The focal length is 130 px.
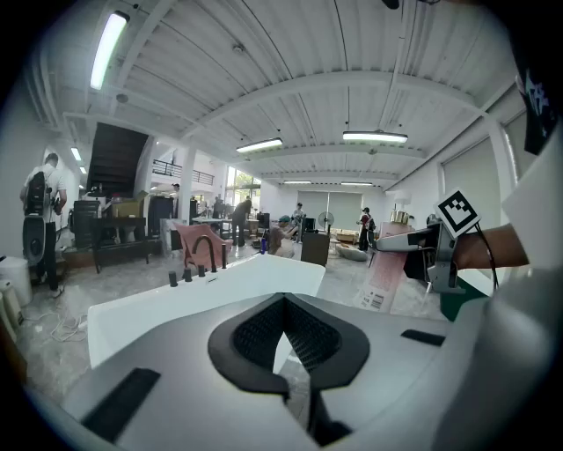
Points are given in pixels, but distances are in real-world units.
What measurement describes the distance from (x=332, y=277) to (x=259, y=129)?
3.452 metres

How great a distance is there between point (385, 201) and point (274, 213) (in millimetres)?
5064

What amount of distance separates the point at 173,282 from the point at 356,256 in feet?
12.548

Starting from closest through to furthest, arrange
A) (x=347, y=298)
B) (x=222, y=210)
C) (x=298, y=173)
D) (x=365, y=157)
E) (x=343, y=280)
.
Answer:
(x=347, y=298), (x=343, y=280), (x=365, y=157), (x=222, y=210), (x=298, y=173)

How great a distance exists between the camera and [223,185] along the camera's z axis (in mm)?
6223

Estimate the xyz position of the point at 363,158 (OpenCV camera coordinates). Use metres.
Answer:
(2.403, -1.995, 3.309)

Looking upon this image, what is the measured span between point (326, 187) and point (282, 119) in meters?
3.930

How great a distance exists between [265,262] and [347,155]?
12.147 feet

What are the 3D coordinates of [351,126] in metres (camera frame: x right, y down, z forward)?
(1.348, -1.955, 2.053)

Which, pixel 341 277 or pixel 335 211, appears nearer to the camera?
pixel 341 277

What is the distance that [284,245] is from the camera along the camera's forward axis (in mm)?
2722

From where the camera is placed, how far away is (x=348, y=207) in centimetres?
539.9

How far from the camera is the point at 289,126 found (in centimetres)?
236.0

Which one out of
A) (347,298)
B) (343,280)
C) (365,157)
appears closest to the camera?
(347,298)

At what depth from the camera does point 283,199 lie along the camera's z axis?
6001 mm

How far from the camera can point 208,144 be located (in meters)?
3.084

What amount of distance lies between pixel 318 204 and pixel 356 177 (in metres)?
2.003

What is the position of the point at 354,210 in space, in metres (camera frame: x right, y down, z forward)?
(3.156, -0.676, 5.322)

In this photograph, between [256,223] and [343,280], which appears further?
[256,223]

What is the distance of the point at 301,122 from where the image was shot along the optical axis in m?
2.209

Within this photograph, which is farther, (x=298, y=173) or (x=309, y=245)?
(x=298, y=173)

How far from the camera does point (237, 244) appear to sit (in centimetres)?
415.0

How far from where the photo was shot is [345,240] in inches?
217.61
